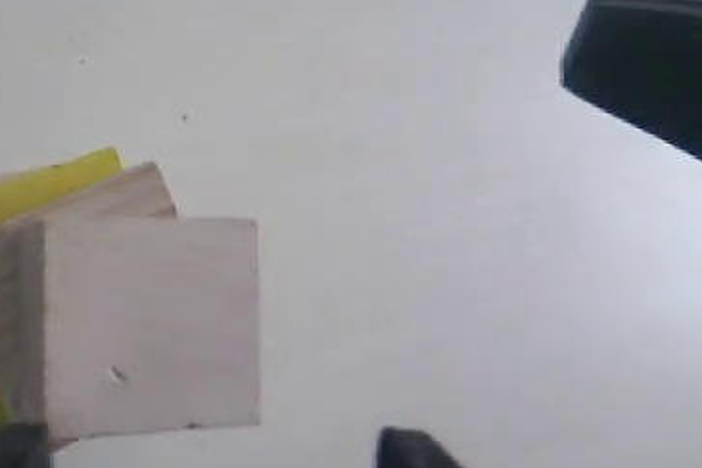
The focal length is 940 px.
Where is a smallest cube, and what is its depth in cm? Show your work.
Pixel: (133, 340)
Edge pixels: (113, 220), (124, 433)
Size in the image = √((124 − 113)² + (433 − 220)²) = 213 px
True size ≈ 3.7 cm
Distance from the camera = focal length × true size ÷ size in the image = 940 × 3.7 ÷ 213 = 16.3 cm
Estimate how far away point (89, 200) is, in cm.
20.2
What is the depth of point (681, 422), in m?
0.494
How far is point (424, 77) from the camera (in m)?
0.445
